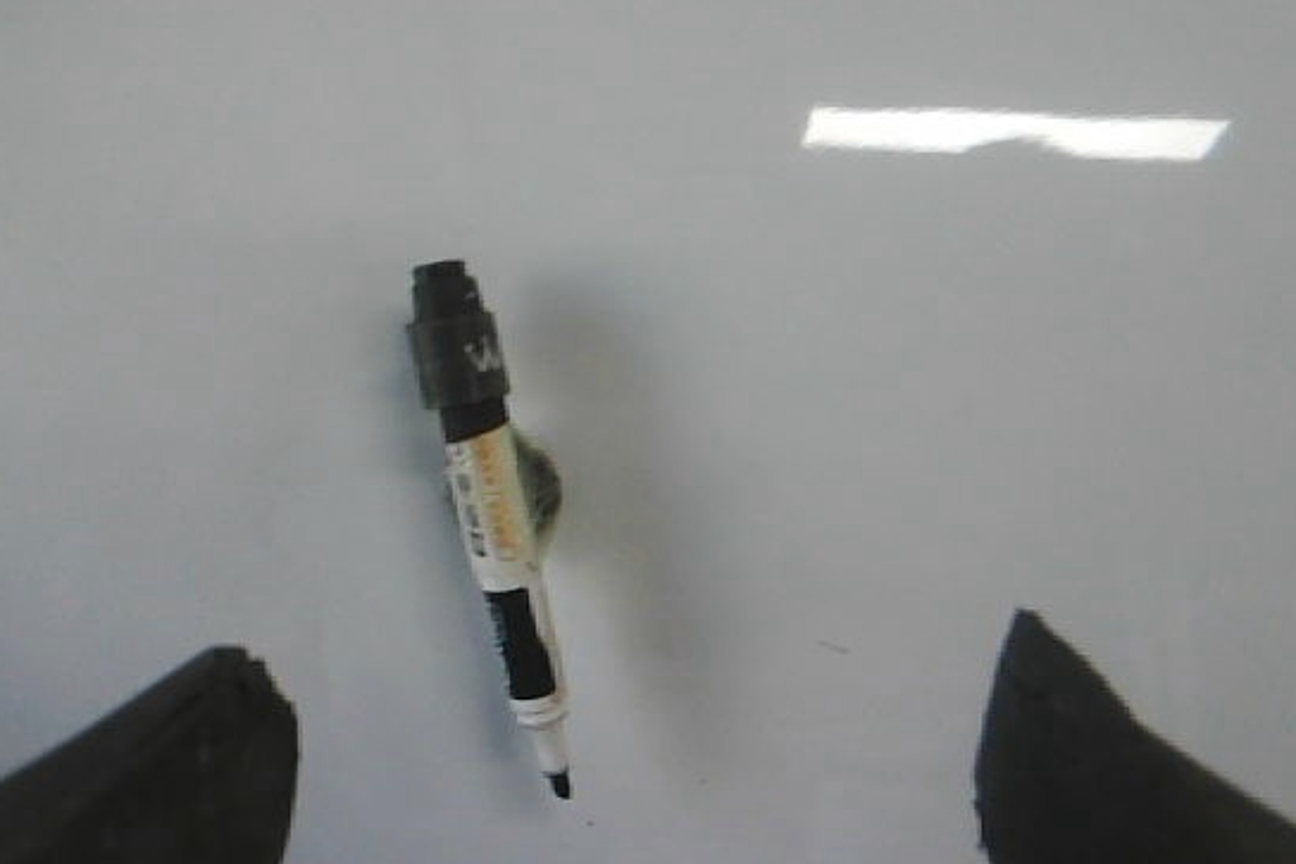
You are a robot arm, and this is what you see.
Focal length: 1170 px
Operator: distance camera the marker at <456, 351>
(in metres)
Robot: 0.271 metres
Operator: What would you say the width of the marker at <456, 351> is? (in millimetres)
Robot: 17 millimetres
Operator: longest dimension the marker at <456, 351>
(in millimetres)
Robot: 137 millimetres
